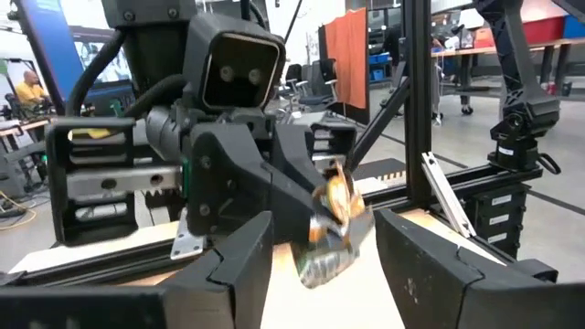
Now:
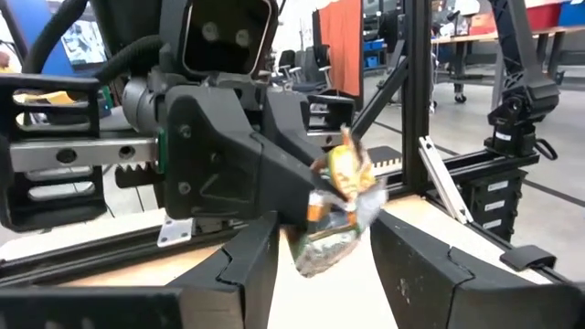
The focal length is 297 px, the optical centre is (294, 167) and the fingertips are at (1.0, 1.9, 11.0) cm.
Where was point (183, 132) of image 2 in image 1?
[204, 162]
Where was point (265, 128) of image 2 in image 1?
[274, 157]
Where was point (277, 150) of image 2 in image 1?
[284, 178]
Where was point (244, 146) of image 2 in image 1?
[256, 176]
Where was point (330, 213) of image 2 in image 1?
[327, 234]
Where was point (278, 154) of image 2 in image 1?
[285, 183]
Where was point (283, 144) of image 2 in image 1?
[290, 173]
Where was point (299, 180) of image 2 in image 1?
[302, 206]
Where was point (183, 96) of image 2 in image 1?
[205, 133]
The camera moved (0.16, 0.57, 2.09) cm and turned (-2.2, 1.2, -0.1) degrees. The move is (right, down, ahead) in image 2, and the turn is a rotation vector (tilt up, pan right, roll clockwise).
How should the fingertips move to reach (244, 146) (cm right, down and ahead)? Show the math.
Same point in image 1: (256, 176)
Lens distortion: small, but the shift is too small to rely on once the turn is undone
Depth ~ 11.5 cm
Right of the camera = (x - centre x) * depth / focal length = (244 - 294) * 11.5 / 297 = -1.9 cm
Down from the camera = (y - centre y) * depth / focal length = (146 - 167) * 11.5 / 297 = -0.8 cm
From the fingertips = (right, down, depth) - fingertips = (-1.9, -0.8, 11.5) - (1.0, 1.9, 11.0) = (-2.9, -2.7, 0.5) cm
Would the fingertips close on that exact spot? no
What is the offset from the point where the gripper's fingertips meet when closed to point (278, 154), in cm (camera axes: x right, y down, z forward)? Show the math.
Same point in image 1: (285, 183)
Lens distortion: small, but the shift is too small to rely on once the turn is undone
Depth ~ 11.4 cm
Right of the camera = (x - centre x) * depth / focal length = (278 - 294) * 11.4 / 297 = -0.6 cm
Down from the camera = (y - centre y) * depth / focal length = (154 - 167) * 11.4 / 297 = -0.5 cm
From the fingertips = (right, down, depth) - fingertips = (-0.6, -0.5, 11.4) - (1.0, 1.9, 11.0) = (-1.6, -2.4, 0.4) cm
Would the fingertips close on that exact spot? no
